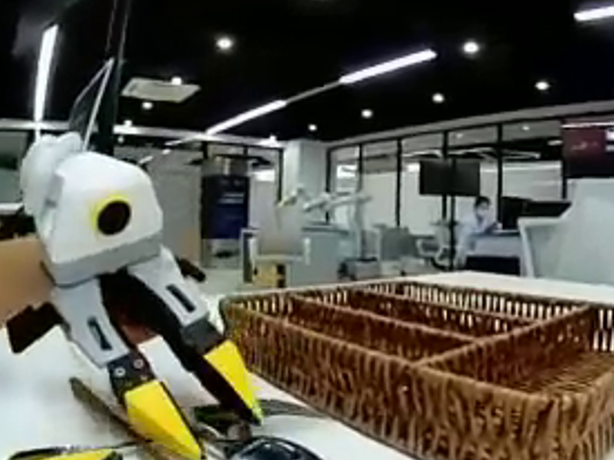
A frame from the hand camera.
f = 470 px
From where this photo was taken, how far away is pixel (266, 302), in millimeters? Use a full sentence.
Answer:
Pixel (266, 302) lies at roughly 477 millimeters from the camera.
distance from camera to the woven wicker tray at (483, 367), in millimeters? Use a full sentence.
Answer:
From the lens, the woven wicker tray at (483, 367) is about 280 millimeters away.
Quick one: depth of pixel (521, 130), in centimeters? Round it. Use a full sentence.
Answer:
The z-distance from the camera to pixel (521, 130) is 521 centimeters.
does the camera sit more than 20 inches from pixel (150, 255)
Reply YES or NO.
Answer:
NO
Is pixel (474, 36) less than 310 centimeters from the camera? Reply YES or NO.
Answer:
NO
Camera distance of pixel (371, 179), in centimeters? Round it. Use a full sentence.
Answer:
Pixel (371, 179) lies at roughly 584 centimeters from the camera.
